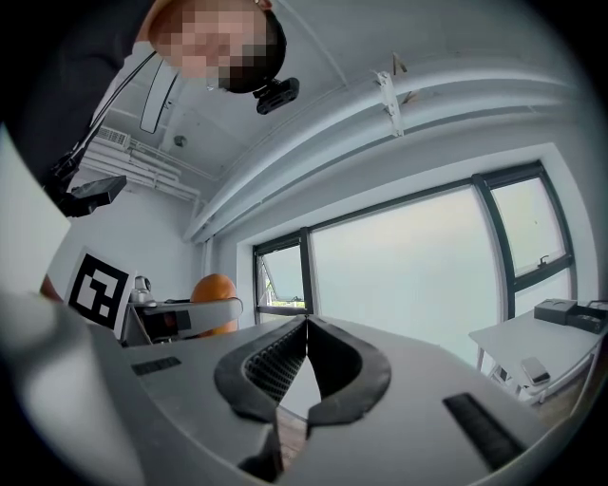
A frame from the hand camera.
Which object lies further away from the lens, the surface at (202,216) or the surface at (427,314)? The surface at (202,216) lies farther out.
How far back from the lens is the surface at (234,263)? About 1.73 m from the camera.
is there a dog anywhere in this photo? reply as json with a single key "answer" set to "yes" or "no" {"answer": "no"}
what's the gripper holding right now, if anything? nothing that i can see
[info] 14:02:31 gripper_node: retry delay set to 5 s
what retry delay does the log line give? 5 s
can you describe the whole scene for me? it's a fisheye view of a pale room with big frosted windows and thick pipes running along near the ceiling. a black gripper is in the foreground, and a person in dark clothing with a blurred face leans in from the upper left. there's also a black and white square marker, something round and orange, and a white table on the right with dark items on it.
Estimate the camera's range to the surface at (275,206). Roughly 1.44 m from the viewpoint.
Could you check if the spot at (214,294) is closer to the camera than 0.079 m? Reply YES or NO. NO
